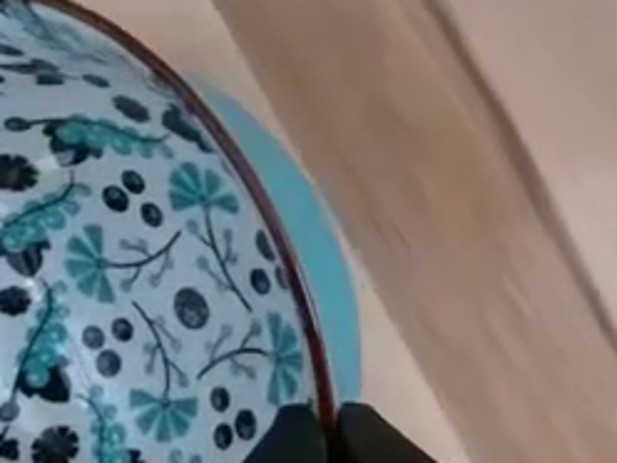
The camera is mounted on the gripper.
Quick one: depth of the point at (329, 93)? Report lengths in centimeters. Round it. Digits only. 19
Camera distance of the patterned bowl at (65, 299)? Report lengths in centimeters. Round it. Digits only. 18
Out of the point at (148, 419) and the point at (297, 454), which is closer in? point at (297, 454)
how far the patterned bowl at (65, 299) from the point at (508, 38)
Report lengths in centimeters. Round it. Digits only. 11
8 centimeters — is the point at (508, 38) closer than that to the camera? No.
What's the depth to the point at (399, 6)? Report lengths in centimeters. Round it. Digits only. 18
